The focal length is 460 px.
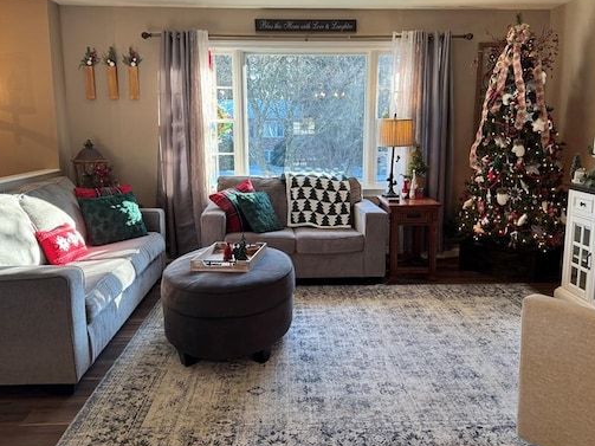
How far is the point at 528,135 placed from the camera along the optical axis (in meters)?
3.89

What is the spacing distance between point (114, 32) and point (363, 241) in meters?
3.03

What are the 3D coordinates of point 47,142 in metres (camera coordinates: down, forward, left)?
(-0.74, 4.26, 2.28)

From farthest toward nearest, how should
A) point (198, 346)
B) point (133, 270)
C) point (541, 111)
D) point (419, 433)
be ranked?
1. point (541, 111)
2. point (133, 270)
3. point (198, 346)
4. point (419, 433)

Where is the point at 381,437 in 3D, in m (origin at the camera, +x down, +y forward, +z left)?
(0.92, 2.02, -0.36)

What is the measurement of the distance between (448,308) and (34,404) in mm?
2664

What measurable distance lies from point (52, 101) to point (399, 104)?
3205 mm

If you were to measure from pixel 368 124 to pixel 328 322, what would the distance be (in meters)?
2.25

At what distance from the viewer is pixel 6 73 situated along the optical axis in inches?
163

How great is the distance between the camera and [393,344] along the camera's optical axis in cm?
286

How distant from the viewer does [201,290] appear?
2.46m

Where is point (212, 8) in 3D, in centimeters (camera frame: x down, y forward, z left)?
(-203, 436, 80)

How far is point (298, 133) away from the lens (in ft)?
15.2

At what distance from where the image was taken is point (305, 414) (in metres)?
2.18

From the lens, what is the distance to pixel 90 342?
2.49 meters

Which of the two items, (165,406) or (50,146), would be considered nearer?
(165,406)

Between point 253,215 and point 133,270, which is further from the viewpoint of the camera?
point 253,215

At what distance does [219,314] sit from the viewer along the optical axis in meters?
2.46

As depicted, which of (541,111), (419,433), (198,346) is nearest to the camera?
(419,433)

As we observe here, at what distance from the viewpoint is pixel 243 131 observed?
4.61m

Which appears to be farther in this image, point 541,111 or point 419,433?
point 541,111

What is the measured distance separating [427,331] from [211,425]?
156 centimetres

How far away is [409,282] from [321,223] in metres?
0.93
